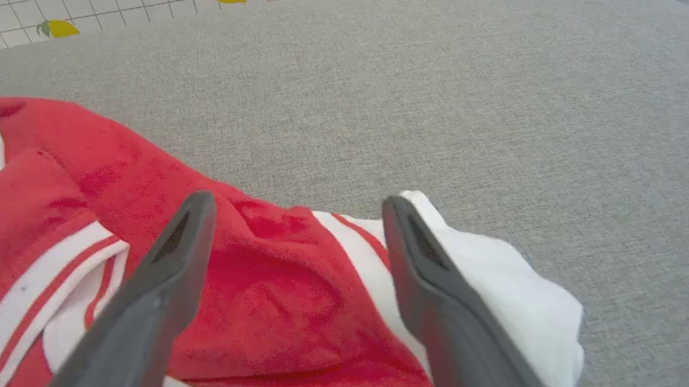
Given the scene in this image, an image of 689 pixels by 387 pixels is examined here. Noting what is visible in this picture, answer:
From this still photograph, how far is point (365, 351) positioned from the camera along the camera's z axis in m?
0.143

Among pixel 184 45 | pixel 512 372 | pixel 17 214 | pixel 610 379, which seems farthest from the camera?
pixel 184 45

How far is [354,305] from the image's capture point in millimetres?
142

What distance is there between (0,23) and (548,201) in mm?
995

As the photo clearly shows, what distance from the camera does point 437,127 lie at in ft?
0.816

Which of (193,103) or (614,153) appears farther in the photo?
(193,103)

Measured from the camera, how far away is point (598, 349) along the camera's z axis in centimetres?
17.3

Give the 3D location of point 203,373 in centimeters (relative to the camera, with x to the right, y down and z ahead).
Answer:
(-4.5, 5.8, 13.9)

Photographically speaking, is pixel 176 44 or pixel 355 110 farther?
pixel 176 44

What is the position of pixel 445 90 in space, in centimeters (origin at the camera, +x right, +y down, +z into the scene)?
(6.1, -6.3, 27.3)

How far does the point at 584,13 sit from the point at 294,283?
32.7 cm

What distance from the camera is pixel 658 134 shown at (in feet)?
0.819

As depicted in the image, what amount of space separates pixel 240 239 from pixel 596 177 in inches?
6.95

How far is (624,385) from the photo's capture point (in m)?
0.165

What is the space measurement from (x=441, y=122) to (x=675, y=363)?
143 mm

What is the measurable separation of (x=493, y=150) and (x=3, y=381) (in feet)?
0.751

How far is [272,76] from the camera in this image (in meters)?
0.285

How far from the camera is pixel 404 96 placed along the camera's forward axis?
0.267m

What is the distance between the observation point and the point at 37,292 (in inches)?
5.42

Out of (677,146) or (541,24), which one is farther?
(541,24)

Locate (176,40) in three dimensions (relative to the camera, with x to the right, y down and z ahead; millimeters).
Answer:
(-136, -125, 335)

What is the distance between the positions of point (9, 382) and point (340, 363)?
0.103 m

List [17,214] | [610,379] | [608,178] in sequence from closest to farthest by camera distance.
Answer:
[17,214] → [610,379] → [608,178]
